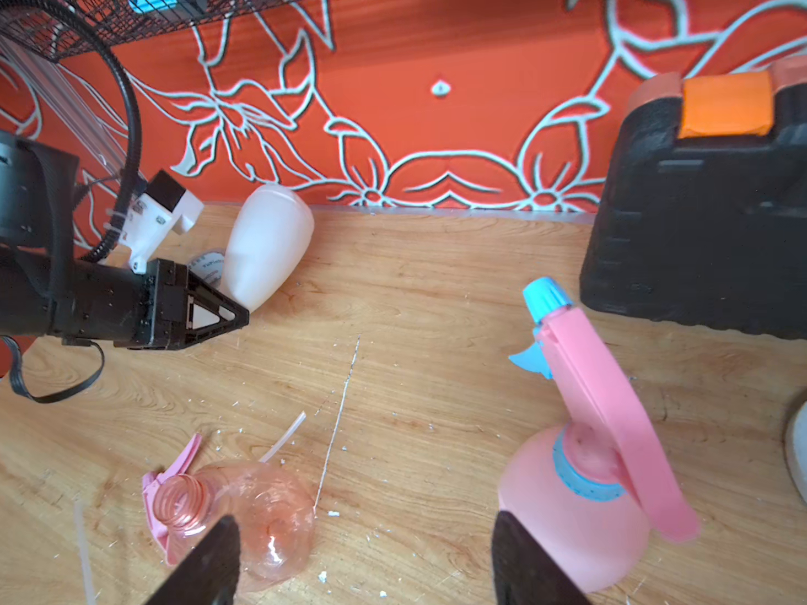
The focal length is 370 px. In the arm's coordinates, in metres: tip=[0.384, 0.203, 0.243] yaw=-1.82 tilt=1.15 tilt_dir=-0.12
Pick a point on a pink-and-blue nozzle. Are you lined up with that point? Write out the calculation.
Pink-and-blue nozzle: pixel (589, 389)
Going straight down, the gripper lands at: (454, 599)
Offset right in the image ≈ 0.071 m
Offset up in the image ≈ 0.045 m
Image right, in the arm's axes = (cos(yaw), sin(yaw)) = (cos(-1.82), sin(-1.82)) = (-0.247, -0.969)
Image up, in the arm's axes = (-sin(yaw), cos(yaw)) = (0.969, -0.247)
Move = offset right × image right + offset up × image up = 0.071 × (-0.247, -0.969) + 0.045 × (0.969, -0.247) = (0.026, -0.080) m
Goal = tip + move = (0.384, 0.203) + (0.026, -0.080) = (0.410, 0.123) m
Distance to move = √(0.026² + (-0.080)²) = 0.084 m
Lined up (within 0.02 m)? 0.084 ≥ 0.02, so no
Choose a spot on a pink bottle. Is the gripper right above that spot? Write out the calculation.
Pink bottle: pixel (564, 516)
Going straight down, the gripper lands at: (454, 599)
Offset right in the image ≈ 0.066 m
Offset up in the image ≈ 0.024 m
Image right, in the arm's axes = (cos(yaw), sin(yaw)) = (cos(-1.82), sin(-1.82)) = (-0.247, -0.969)
Image up, in the arm's axes = (-sin(yaw), cos(yaw)) = (0.969, -0.247)
Move = offset right × image right + offset up × image up = 0.066 × (-0.247, -0.969) + 0.024 × (0.969, -0.247) = (0.007, -0.070) m
Goal = tip + move = (0.384, 0.203) + (0.007, -0.070) = (0.391, 0.133) m
Distance to move = √(0.007² + (-0.070)²) = 0.070 m
Lined up (within 0.02 m)? 0.070 ≥ 0.02, so no
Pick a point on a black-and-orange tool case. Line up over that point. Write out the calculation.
Black-and-orange tool case: pixel (765, 230)
Going straight down, the gripper lands at: (454, 599)
Offset right in the image ≈ 0.213 m
Offset up in the image ≈ 0.154 m
Image right, in the arm's axes = (cos(yaw), sin(yaw)) = (cos(-1.82), sin(-1.82)) = (-0.247, -0.969)
Image up, in the arm's axes = (-sin(yaw), cos(yaw)) = (0.969, -0.247)
Move = offset right × image right + offset up × image up = 0.213 × (-0.247, -0.969) + 0.154 × (0.969, -0.247) = (0.097, -0.244) m
Goal = tip + move = (0.384, 0.203) + (0.097, -0.244) = (0.481, -0.041) m
Distance to move = √(0.097² + (-0.244)²) = 0.263 m
Lined up already (within 0.02 m)? 0.263 ≥ 0.02, so no
